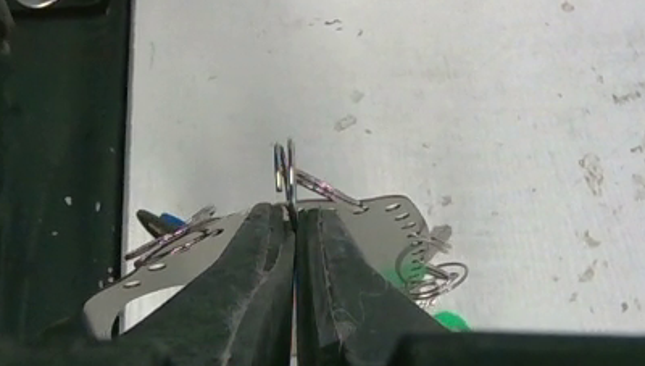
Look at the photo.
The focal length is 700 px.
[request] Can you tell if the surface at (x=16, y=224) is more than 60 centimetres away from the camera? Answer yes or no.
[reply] No
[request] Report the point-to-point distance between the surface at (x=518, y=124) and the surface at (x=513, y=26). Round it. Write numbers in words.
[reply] Six centimetres
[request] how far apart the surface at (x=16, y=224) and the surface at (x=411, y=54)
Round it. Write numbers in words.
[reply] Twenty-two centimetres
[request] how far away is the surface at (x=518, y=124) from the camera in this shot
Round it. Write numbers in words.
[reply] Thirty-six centimetres
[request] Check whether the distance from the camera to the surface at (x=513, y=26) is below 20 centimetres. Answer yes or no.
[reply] No
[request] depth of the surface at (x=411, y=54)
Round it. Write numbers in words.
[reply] Thirty-seven centimetres
